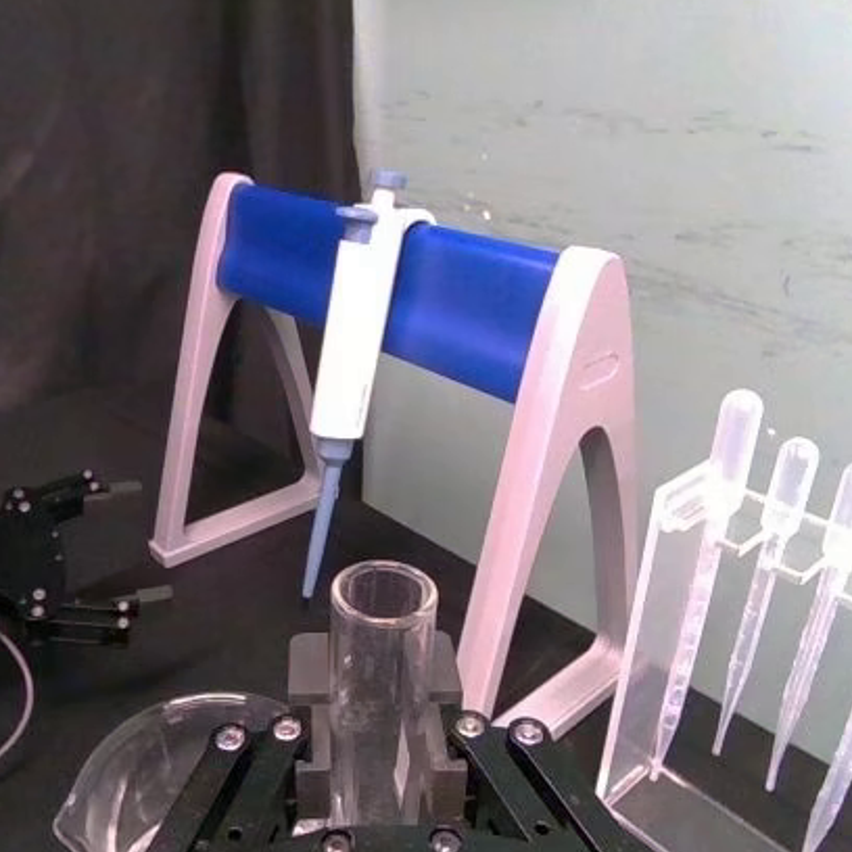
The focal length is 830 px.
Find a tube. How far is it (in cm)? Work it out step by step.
Position in the image: (381, 640)
Endpoints: (330, 694), (429, 694)
Apparent span = 429 − 330 = 99 px
Real span ≈ 1.7 cm
Distance from the camera = focal length × real span ÷ apparent span = 830 × 1.7 ÷ 99 = 14.3 cm
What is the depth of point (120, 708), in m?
0.488
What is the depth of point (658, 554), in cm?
34.7
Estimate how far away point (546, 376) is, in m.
0.351
